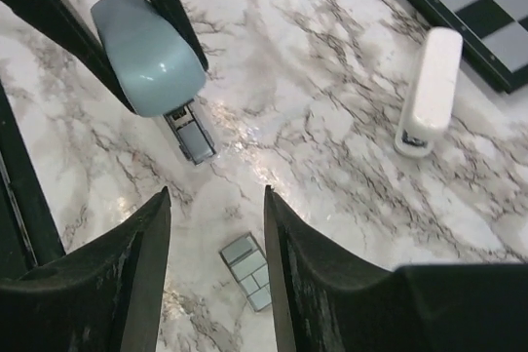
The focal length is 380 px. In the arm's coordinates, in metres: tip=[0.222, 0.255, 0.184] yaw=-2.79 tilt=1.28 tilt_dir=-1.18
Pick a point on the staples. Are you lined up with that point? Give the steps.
Staples: pixel (247, 271)
Spot straight below the gripper: (253, 258)
Gap right in the image ≈ -0.006 m
Gap up in the image ≈ -0.010 m
Image right, in the arm's axes = (cos(yaw), sin(yaw)) = (cos(-2.79), sin(-2.79)) = (-0.939, -0.344)
Image up, in the arm's axes = (-sin(yaw), cos(yaw)) = (0.344, -0.939)
Move = gap right × image right + gap up × image up = -0.006 × (-0.939, -0.344) + (-0.010) × (0.344, -0.939) = (0.002, 0.011) m
Target = tip + move = (0.222, 0.255) + (0.002, 0.011) = (0.224, 0.266) m
Distance to move = √(0.002² + 0.011²) = 0.011 m
Lined up (within 0.02 m)? 0.011 < 0.02, so yes
